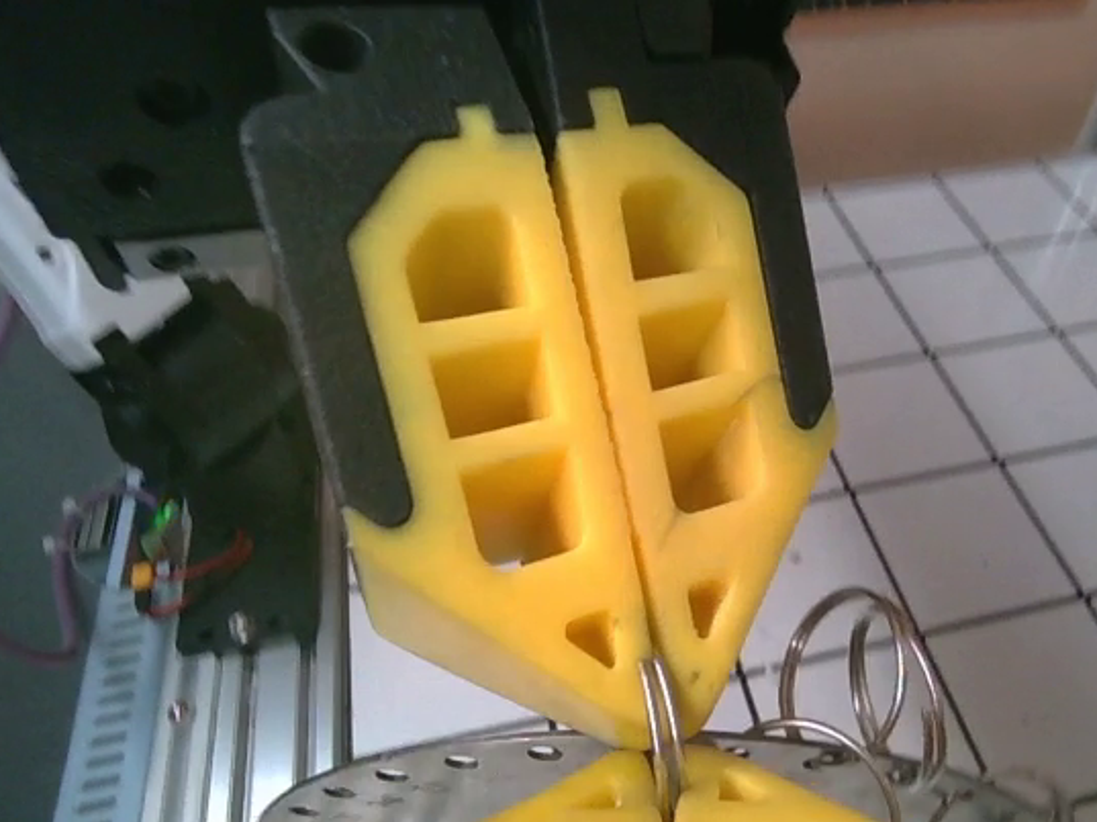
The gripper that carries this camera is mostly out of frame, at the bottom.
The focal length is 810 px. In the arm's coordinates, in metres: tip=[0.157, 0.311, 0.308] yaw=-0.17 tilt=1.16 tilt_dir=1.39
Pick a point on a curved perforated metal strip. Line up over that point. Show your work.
Curved perforated metal strip: pixel (403, 794)
Where the gripper would land: (665, 797)
Error right in the picture ~ -0.040 m
Error up in the picture ~ 0.012 m
Picture right, in the arm's axes = (cos(yaw), sin(yaw)) = (cos(-0.17), sin(-0.17)) = (0.986, -0.169)
Picture up, in the arm's axes = (-sin(yaw), cos(yaw)) = (0.169, 0.986)
Move = error right * picture right + error up * picture up = -0.040 * (0.986, -0.169) + 0.012 * (0.169, 0.986) = (-0.037, 0.019) m
Target = tip + move = (0.157, 0.311) + (-0.037, 0.019) = (0.120, 0.330) m
Distance to move = sqrt((-0.037)**2 + 0.019**2) = 0.042 m
Lined up before the move (within 0.02 m)? 0.042 >= 0.02, so no
